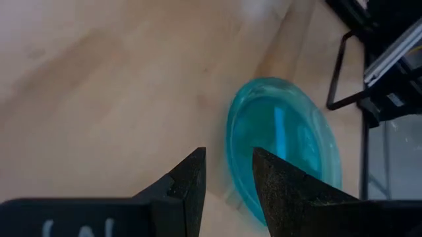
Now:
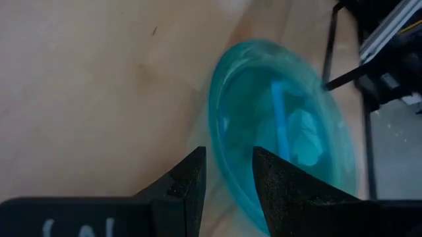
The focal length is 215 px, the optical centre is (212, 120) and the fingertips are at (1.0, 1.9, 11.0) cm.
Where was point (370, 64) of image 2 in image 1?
[372, 89]
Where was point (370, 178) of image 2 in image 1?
[364, 182]
